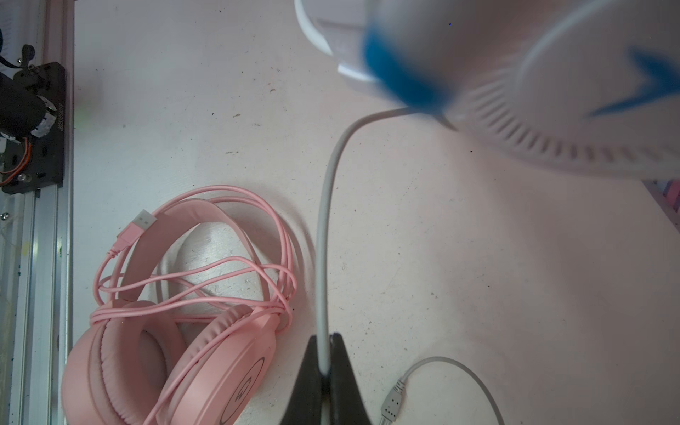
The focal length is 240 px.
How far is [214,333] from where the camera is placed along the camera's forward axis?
187 mm

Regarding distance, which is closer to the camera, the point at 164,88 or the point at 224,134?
the point at 224,134

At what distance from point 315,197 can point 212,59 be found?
0.901 feet

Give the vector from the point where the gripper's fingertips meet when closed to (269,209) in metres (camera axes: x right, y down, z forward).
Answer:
(-0.063, -0.052, 0.174)

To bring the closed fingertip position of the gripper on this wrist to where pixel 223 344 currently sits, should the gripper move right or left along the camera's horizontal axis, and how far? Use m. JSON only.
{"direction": "left", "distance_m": 0.077}

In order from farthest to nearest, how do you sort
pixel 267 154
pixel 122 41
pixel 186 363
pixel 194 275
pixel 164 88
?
pixel 122 41 > pixel 164 88 > pixel 267 154 > pixel 194 275 > pixel 186 363

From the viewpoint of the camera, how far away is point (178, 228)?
0.28 meters

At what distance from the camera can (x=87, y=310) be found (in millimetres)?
279

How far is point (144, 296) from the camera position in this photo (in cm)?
28.1

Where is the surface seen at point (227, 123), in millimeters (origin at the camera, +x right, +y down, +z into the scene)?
(-141, -117, 342)

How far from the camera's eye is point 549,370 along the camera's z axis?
0.799 ft

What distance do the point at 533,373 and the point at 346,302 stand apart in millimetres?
200

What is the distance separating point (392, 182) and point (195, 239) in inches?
10.09

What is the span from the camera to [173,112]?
1.152ft

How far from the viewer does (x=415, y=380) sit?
245 mm

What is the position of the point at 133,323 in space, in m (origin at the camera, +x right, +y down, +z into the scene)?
(-0.161, 0.089, 0.200)

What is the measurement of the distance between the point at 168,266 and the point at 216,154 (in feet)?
0.48

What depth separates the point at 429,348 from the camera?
0.25 meters

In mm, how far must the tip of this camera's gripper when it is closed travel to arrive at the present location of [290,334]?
188

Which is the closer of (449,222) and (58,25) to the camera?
(449,222)

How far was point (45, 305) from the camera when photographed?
0.928 ft

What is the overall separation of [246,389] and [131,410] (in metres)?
0.08

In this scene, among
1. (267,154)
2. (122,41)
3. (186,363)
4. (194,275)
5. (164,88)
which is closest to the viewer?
(186,363)

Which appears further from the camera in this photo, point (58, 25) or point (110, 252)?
point (58, 25)

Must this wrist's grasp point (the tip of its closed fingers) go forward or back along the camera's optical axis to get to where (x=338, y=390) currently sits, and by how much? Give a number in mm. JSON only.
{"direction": "back", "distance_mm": 29}

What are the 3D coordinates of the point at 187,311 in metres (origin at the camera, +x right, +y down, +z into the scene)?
(-0.158, 0.108, 0.273)

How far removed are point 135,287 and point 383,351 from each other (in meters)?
0.26
